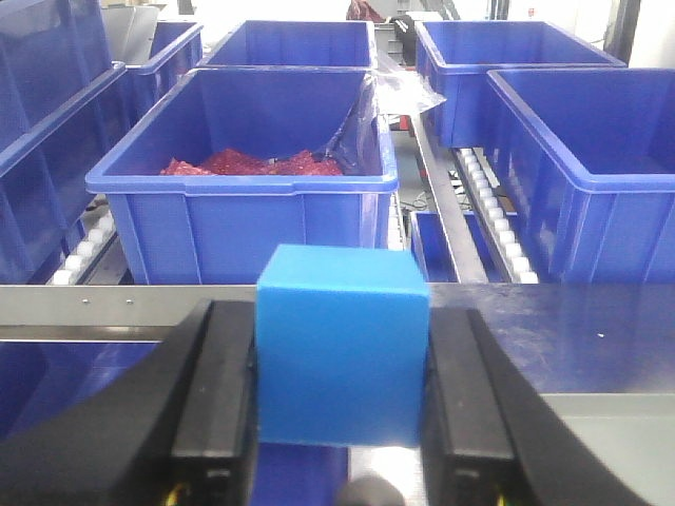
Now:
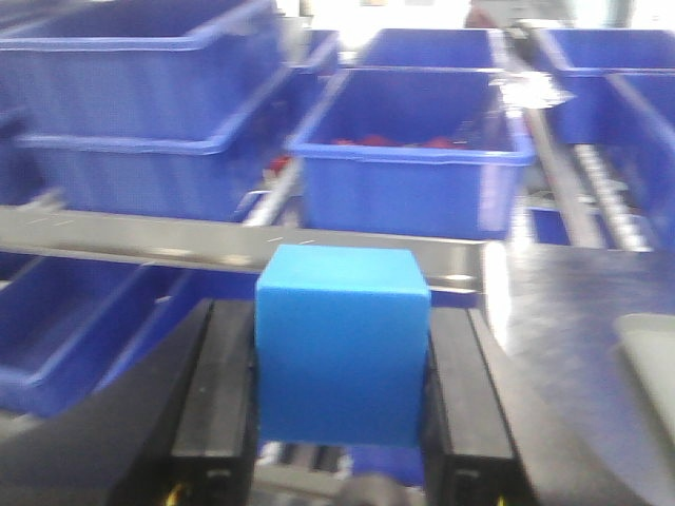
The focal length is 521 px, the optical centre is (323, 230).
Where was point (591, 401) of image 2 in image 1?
out of view
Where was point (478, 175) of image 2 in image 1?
[336, 206]
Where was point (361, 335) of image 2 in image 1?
moved
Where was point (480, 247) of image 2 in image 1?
hidden
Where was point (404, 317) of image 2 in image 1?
moved
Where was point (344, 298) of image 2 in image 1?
moved
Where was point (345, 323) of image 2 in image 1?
moved
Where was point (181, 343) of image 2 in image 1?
on the gripper
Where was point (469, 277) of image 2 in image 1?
hidden
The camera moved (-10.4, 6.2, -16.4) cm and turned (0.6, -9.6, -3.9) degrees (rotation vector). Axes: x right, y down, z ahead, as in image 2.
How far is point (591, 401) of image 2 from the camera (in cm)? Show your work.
Match in image 1: out of view, so can't triangulate
Estimated depth ≈ 47.2 cm
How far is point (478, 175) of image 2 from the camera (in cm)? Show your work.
Match in image 1: (336, 206)
Lens distortion: small
Corrected for the turn = (336, 206) rotated by (-0.6, 9.6, 3.9) degrees = (426, 215)
Disparity in x = 426 - 478 = -52 px
Pixels from centre = 426 - 323 = 103 px
Depth = (focal length · move right - pixels from centre · move ahead) / disparity = (521 · (-10.4) - 103 · (-16.4)) / (-52) = (-5418.4 - (-1689.2)) / (-52) = -3729.2 / (-52) = 71.7 cm
